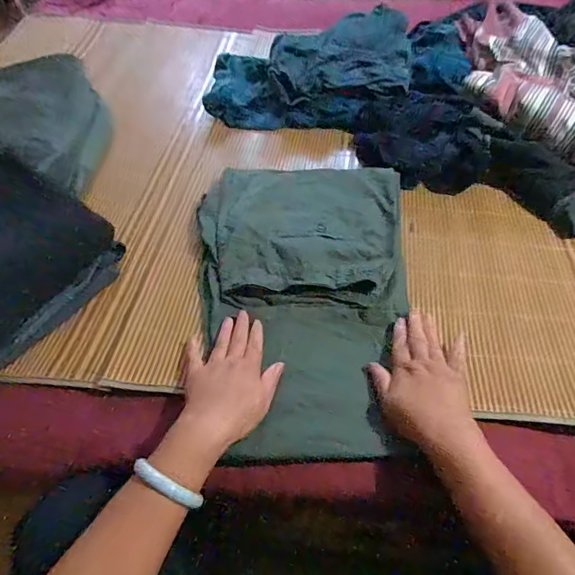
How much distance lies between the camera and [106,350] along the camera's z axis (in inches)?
21.39

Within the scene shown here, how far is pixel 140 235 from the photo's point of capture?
666 mm

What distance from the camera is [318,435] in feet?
1.551

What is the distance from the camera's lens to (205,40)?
1.057 metres

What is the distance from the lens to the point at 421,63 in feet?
2.778

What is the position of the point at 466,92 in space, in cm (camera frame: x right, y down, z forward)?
(31.1, -33.5, 75.3)

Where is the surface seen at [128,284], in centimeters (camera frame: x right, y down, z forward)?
(-22.6, -0.3, 60.9)

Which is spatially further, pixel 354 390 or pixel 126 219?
pixel 126 219

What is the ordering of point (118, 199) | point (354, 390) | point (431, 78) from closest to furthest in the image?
point (354, 390) → point (118, 199) → point (431, 78)

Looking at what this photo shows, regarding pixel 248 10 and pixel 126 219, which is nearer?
pixel 126 219

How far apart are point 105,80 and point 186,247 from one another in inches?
18.03

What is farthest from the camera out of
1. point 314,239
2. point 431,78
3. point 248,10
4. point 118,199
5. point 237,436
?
point 248,10

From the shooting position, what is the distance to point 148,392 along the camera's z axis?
500 millimetres

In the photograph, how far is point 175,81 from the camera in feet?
3.090

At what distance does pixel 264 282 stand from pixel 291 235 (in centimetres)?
9.7

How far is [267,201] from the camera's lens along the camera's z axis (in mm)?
680

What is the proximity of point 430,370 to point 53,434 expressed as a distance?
1.408ft

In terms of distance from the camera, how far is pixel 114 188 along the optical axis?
72.0 cm

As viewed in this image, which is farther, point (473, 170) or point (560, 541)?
point (473, 170)

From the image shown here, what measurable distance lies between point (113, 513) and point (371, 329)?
34.6 centimetres

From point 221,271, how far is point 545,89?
612 mm

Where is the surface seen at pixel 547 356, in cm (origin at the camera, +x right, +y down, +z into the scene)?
(33.2, 8.9, 52.4)

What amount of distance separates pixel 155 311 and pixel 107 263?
0.106m
